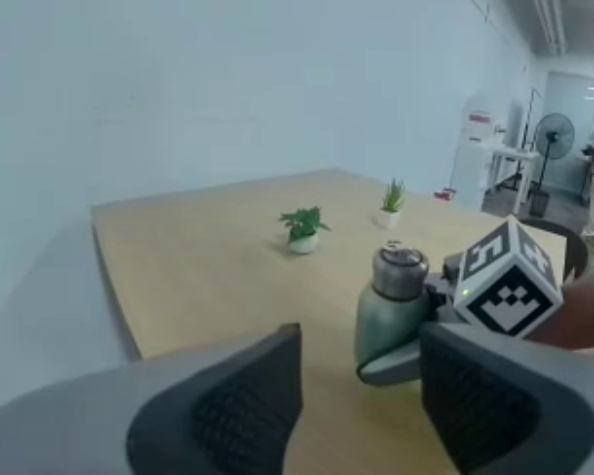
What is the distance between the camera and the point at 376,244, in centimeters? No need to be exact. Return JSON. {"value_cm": 69}
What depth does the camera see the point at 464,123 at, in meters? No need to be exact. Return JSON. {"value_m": 2.40}
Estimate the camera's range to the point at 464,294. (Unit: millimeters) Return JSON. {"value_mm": 206}
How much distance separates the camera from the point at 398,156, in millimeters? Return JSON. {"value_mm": 1832}
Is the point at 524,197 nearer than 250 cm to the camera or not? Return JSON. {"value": false}
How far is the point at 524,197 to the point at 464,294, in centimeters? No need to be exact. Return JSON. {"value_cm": 475}
